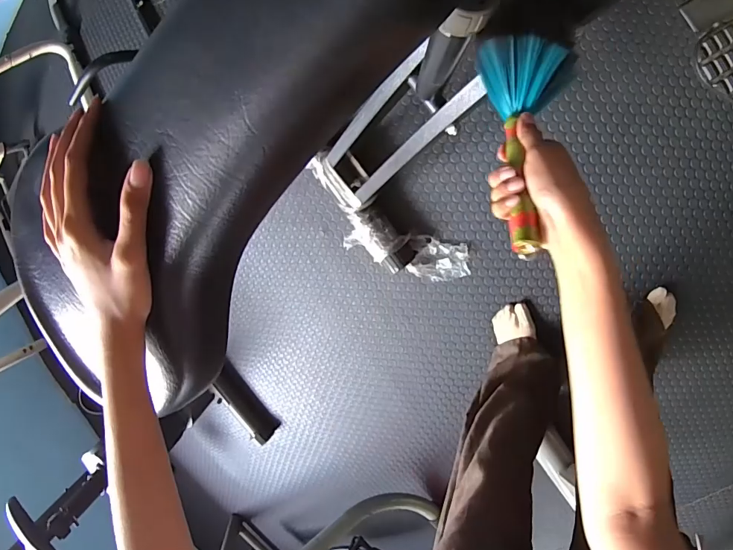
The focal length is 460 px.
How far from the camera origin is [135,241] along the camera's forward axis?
22.7 cm

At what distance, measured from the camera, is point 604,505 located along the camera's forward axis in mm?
255

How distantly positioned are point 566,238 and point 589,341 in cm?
7.1

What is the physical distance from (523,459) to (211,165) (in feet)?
1.951

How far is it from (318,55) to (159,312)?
7.45 inches

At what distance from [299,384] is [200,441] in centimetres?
63.1

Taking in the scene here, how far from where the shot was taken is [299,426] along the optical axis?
1.294 m

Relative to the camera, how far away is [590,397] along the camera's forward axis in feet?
0.904

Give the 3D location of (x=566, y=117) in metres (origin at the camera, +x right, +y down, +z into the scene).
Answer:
(0.356, -0.293, 0.749)

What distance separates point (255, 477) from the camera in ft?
4.969

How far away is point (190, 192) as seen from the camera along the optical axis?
0.714 ft

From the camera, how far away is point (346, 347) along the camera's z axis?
1113 millimetres

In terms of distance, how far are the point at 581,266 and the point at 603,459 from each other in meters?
0.134

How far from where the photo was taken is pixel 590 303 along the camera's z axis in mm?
271

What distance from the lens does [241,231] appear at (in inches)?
10.43

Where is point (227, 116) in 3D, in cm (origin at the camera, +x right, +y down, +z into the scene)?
(-6.4, -6.9, 19.0)

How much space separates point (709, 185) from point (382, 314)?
744 millimetres

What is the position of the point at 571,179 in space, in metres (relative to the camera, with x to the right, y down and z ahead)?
(0.136, -0.065, 0.281)
